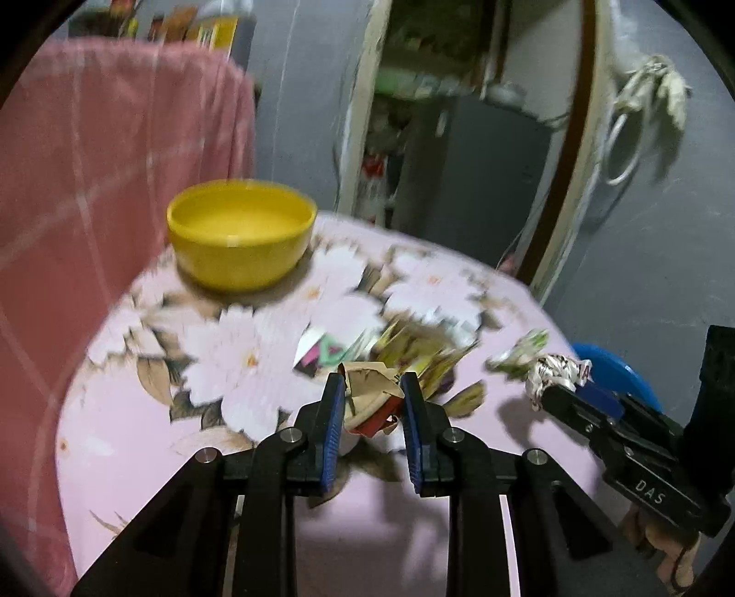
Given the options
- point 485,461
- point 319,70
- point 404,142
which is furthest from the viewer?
point 404,142

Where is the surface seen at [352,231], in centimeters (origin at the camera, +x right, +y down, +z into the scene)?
(-2.0, -9.2, 32.1)

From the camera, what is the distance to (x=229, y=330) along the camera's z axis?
0.629 feet

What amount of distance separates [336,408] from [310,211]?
19.9cm

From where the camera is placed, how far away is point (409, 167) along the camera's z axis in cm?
126.2

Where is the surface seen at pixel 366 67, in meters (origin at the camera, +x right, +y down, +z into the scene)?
(-0.005, -0.533, 0.452)

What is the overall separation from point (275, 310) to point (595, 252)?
0.999 metres

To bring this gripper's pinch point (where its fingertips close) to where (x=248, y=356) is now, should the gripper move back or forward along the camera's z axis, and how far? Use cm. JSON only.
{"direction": "forward", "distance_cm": 5.0}

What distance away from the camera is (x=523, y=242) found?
109.5 centimetres

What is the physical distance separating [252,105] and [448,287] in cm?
48.0

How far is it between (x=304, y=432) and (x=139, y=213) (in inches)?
10.17

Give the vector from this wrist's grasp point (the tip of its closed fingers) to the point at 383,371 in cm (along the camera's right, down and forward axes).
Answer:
(0.7, -0.6, 0.0)

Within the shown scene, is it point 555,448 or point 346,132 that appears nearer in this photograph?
point 555,448

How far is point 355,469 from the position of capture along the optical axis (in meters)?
0.133

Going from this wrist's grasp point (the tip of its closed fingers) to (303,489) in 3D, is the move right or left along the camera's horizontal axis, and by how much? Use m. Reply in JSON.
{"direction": "left", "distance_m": 0.018}

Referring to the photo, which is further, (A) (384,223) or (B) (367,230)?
(A) (384,223)

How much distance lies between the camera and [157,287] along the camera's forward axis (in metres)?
0.190

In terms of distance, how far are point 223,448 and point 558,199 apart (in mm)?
1038

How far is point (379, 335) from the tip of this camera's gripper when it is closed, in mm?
98

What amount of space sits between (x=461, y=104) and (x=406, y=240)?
83.5 cm

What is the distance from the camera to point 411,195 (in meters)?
1.260

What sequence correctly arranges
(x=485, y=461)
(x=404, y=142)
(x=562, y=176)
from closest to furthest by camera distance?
(x=485, y=461)
(x=562, y=176)
(x=404, y=142)

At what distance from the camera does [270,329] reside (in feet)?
0.678

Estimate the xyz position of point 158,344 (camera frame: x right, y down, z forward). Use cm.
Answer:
(-14.4, 2.4, 15.3)

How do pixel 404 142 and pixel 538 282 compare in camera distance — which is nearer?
pixel 538 282

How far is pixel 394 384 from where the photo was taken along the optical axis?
0.121 meters

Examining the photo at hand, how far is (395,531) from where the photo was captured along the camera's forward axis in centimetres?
10.7
